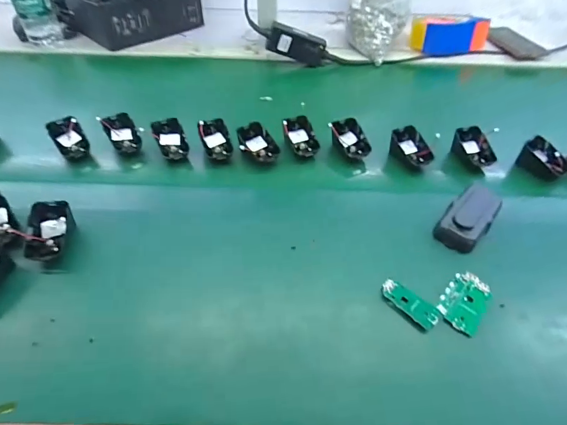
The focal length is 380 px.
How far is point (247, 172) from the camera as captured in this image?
0.586 m

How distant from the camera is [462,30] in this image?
81.9cm

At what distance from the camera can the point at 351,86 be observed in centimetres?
83.0

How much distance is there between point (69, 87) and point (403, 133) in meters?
0.772

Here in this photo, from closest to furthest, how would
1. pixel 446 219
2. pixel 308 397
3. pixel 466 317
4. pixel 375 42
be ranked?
1. pixel 466 317
2. pixel 446 219
3. pixel 308 397
4. pixel 375 42

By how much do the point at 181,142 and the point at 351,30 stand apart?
47.6 centimetres

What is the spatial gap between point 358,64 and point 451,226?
0.484 meters

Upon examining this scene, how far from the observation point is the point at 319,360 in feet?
1.822

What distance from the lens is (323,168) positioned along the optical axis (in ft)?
1.934

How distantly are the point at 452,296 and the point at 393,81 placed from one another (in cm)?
57.1

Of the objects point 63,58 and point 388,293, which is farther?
point 63,58

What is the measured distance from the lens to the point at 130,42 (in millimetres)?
818

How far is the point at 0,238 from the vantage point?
44.9 cm

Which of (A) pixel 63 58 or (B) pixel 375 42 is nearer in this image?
(B) pixel 375 42

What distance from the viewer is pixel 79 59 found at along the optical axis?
0.902m

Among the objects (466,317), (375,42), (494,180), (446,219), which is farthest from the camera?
(375,42)

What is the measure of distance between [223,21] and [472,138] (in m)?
0.629

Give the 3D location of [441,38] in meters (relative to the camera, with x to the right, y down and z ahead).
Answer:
(0.340, -0.373, 0.820)

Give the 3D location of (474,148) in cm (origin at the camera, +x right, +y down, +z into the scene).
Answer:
(29.3, -9.8, 58.8)

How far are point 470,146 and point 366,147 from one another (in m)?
0.162

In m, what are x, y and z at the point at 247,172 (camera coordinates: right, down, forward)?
(-0.055, -0.061, 0.586)

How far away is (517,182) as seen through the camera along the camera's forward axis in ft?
1.948

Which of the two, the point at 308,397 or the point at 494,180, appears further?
the point at 494,180
